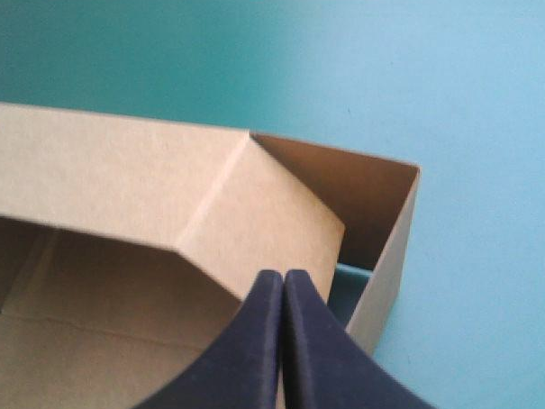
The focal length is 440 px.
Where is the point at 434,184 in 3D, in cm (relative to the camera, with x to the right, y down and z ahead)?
(16.4, -2.1, 45.0)

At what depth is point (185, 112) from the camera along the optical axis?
0.545m

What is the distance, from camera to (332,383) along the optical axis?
0.071 metres

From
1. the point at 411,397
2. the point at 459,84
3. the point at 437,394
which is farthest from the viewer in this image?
the point at 459,84

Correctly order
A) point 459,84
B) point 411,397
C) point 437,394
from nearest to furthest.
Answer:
point 411,397, point 437,394, point 459,84

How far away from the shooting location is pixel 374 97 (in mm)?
514

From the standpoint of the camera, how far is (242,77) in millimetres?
559

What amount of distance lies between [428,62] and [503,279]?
0.887 feet

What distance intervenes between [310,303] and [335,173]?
8.57 inches

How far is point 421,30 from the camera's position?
1.814 feet

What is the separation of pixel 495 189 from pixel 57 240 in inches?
17.95

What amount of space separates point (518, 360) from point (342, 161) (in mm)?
224

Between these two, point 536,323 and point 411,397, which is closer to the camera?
point 411,397

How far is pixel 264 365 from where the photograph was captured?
7.6cm

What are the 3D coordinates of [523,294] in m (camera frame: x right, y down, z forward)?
(0.215, 0.076, 0.385)

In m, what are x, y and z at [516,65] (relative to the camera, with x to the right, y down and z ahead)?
(0.279, -0.159, 0.504)

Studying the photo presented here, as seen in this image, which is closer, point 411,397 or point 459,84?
point 411,397

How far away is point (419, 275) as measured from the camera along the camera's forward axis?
40.9 centimetres

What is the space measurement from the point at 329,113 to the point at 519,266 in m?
0.251

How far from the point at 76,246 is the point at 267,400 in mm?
465

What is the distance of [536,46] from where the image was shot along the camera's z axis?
0.512 meters

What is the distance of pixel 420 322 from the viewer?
38.9cm
